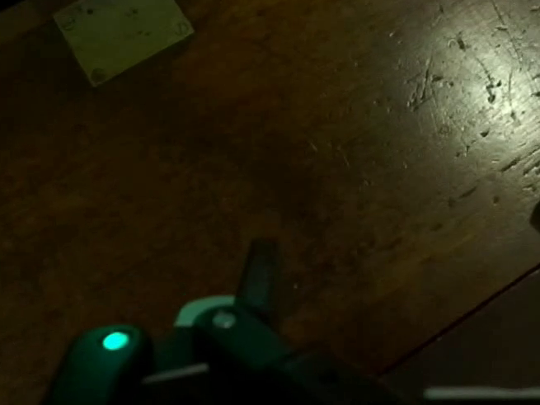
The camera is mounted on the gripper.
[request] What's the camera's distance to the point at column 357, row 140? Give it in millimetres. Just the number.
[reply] 399
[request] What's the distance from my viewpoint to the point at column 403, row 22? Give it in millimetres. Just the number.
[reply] 414
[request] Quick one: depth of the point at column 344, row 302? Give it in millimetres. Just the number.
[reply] 380
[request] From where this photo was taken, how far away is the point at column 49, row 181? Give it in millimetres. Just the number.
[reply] 409
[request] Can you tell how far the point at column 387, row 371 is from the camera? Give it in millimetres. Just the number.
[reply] 371
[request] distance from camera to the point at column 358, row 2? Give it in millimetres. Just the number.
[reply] 420
